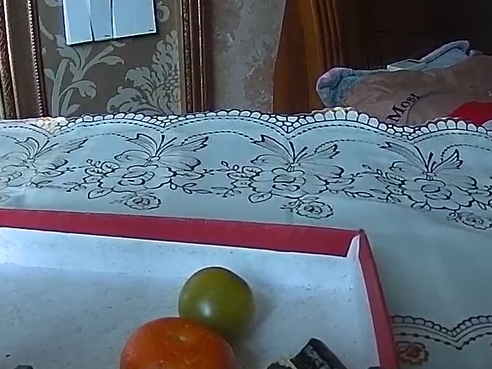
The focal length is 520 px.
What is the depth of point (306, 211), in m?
0.35
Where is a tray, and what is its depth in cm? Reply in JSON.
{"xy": [50, 292], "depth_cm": 27.2}
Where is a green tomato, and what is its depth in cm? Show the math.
Position in the image: (217, 298)
Opposite edges: (185, 283), (253, 317)
Size in pixels = √((253 − 185)² + (317 − 283)²) = 76 px
Actual size ≈ 3.2 cm
Distance from the camera = focal length × actual size ÷ size in pixels = 520 × 3.2 ÷ 76 = 21.9 cm
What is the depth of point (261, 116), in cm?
50.6
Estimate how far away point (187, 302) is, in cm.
22.0
